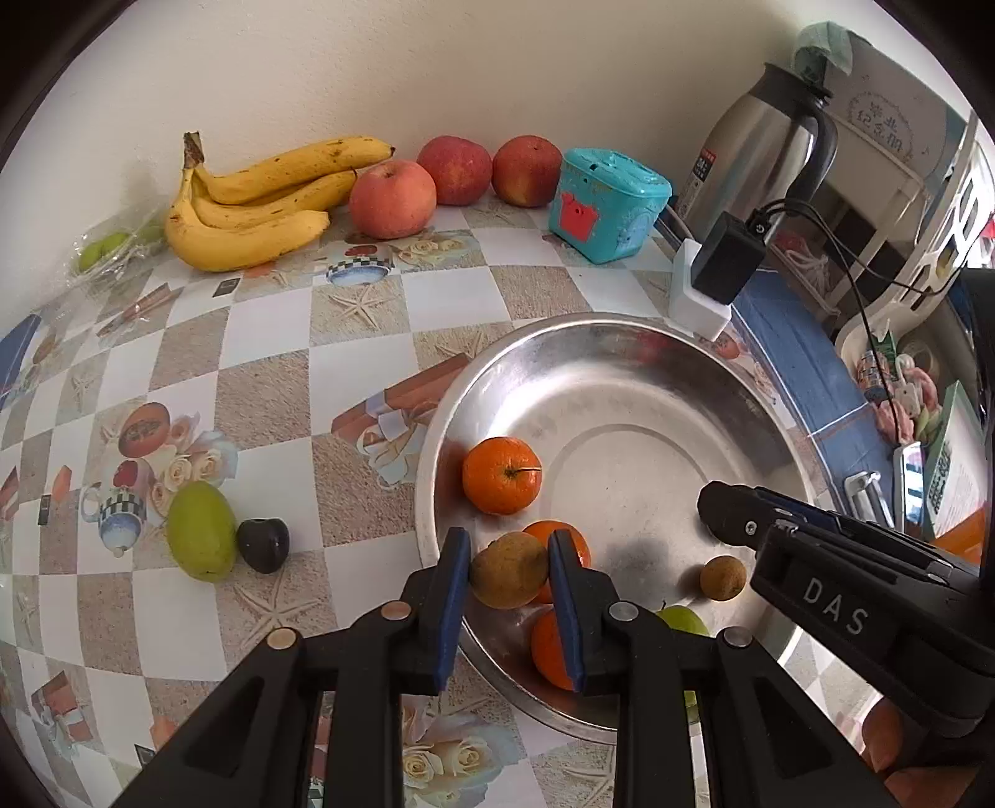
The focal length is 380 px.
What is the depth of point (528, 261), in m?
0.29
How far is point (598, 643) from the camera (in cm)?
7.5
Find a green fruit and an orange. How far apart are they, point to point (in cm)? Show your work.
Green fruit: pixel (202, 520), depth ≈ 12.8 cm
Orange: pixel (502, 472), depth ≈ 16.8 cm
Difference in the image plane ≈ 13.5 cm
Depth difference = 16.8 − 12.8 = 4.0 cm
Distance = √(difference in the image plane² + depth difference²) = √(13.5² + 4.0²) = 14.1 cm
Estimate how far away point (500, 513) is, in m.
0.17
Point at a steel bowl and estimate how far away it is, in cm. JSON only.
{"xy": [630, 416], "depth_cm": 23.0}
